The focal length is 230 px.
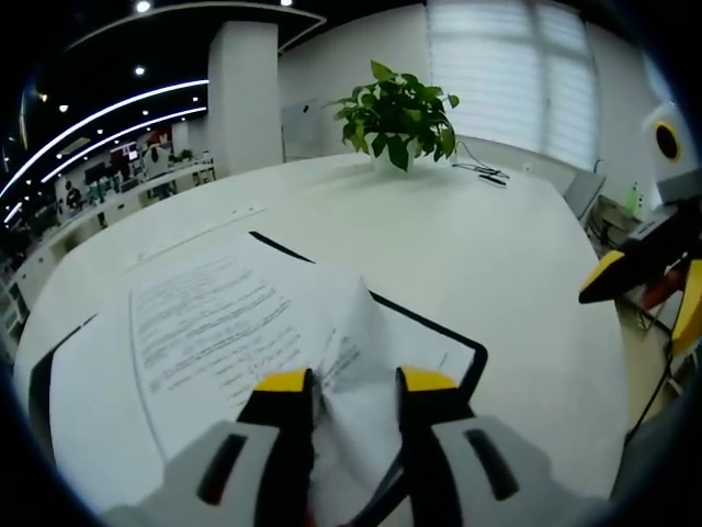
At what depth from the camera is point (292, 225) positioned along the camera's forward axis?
32.8 centimetres

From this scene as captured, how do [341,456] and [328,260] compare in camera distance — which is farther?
[328,260]

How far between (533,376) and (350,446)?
5.17 inches

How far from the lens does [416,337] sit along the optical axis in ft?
0.471

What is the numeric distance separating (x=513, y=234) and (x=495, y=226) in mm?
36

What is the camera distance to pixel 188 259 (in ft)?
0.803

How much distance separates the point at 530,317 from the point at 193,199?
0.790 m

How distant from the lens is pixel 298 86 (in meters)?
2.547

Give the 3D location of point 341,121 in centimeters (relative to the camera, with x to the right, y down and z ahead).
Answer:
(-14.7, -172.2, 242.5)

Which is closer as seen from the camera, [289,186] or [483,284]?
[483,284]

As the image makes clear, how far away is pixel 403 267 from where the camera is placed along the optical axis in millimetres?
232

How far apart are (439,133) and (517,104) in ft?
5.358

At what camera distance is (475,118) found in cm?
157.9

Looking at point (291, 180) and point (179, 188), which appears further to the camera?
point (179, 188)

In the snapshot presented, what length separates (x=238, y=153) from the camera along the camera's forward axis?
7.161 ft

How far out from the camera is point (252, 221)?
35.4 cm

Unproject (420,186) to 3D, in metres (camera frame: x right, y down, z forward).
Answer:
(0.167, -0.194, 0.540)
